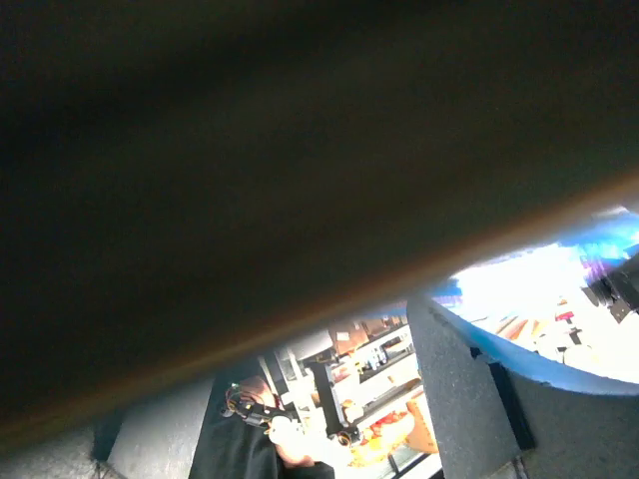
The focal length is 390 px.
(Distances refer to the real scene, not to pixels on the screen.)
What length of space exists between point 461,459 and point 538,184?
0.067m

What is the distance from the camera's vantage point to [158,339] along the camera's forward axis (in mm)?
70

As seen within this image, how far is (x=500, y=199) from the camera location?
0.228 ft

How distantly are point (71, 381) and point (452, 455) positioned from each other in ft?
0.293

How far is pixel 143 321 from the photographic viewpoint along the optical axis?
0.226 ft

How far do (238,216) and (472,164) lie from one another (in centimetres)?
4.2

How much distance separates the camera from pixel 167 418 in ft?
0.309

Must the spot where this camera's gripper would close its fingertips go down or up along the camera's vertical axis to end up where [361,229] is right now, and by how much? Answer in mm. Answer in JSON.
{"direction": "up", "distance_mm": 22}

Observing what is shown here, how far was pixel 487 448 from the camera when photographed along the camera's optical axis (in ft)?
0.259

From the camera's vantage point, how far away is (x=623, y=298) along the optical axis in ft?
1.280

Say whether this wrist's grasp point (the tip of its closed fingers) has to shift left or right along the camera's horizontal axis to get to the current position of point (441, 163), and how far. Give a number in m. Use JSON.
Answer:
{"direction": "right", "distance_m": 0.023}

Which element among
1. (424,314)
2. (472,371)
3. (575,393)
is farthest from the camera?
(424,314)

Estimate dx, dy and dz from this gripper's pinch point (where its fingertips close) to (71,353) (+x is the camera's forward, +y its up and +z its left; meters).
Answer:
(-0.082, 0.000, 0.042)

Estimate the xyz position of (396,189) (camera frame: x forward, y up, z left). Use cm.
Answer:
(6.9, 1.0, -1.3)

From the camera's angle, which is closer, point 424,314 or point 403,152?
point 403,152

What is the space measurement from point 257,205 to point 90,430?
0.151ft

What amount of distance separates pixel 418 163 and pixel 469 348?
4.6 cm

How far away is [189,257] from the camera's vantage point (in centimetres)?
6.8

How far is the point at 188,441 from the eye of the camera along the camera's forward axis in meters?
0.110

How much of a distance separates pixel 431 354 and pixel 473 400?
1.21 inches

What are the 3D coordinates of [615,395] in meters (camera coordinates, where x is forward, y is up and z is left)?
(0.046, -0.018, -0.035)

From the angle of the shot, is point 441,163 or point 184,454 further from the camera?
point 184,454

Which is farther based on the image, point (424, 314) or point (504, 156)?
point (424, 314)

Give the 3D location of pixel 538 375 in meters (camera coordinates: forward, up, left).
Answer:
(0.066, -0.023, -0.037)

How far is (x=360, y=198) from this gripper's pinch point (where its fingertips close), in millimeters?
85

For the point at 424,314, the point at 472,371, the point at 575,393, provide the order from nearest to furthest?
the point at 575,393 < the point at 472,371 < the point at 424,314

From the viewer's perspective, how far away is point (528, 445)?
0.064 m
